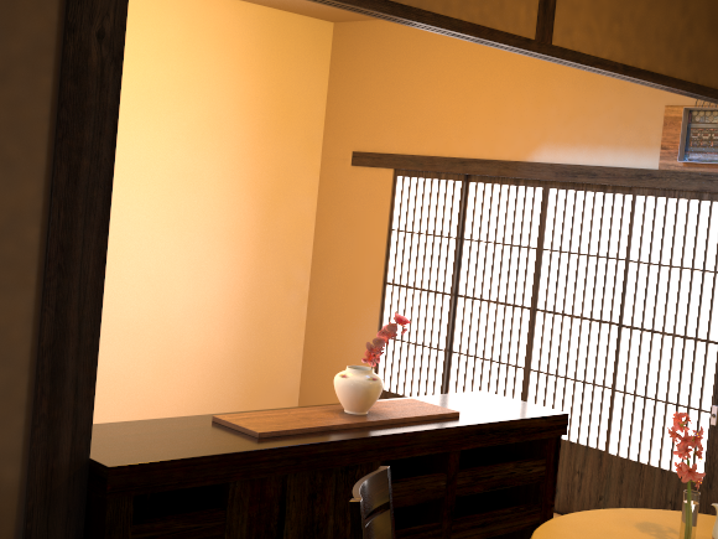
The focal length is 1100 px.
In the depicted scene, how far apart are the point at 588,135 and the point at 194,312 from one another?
3.00 meters

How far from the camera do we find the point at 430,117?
7.48 m

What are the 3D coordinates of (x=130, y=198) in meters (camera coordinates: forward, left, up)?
(7.26, 1.50, 0.47)

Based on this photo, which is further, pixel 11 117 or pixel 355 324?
pixel 355 324

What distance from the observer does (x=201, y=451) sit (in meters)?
3.42

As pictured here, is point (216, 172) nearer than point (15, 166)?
No

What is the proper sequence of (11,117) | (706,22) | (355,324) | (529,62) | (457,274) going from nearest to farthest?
(11,117), (706,22), (529,62), (457,274), (355,324)

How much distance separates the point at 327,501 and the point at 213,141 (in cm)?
431

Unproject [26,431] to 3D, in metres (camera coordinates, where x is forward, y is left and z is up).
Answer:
(3.10, 0.93, -0.45)

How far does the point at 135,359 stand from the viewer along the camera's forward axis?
24.4ft

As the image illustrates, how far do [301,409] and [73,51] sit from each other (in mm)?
1647

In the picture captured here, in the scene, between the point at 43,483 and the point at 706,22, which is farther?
the point at 706,22

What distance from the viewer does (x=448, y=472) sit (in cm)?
418

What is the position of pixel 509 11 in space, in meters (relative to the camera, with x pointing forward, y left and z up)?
(4.25, -0.59, 1.01)

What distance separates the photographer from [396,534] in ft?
13.2

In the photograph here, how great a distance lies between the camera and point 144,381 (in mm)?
7496

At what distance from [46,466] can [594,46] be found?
285 centimetres

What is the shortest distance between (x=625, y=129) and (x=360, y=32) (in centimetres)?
247

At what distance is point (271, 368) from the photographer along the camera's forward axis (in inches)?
324

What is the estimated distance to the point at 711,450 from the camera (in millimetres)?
5879

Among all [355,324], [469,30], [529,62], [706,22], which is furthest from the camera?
[355,324]

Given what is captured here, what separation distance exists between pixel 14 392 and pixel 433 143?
4.78 meters

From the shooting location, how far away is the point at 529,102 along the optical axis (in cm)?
685
